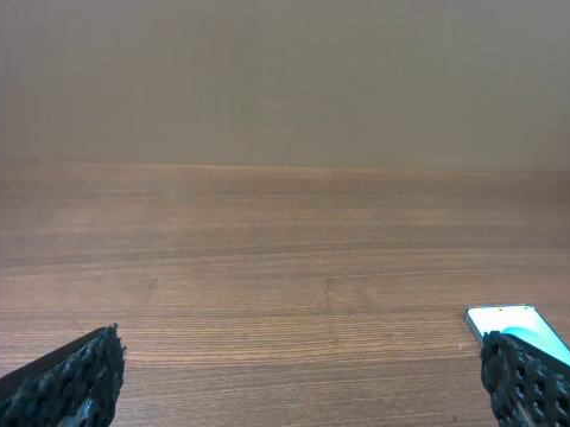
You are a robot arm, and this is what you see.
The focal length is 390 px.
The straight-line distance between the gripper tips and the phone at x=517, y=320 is 12.5in.
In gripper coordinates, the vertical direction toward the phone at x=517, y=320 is down.
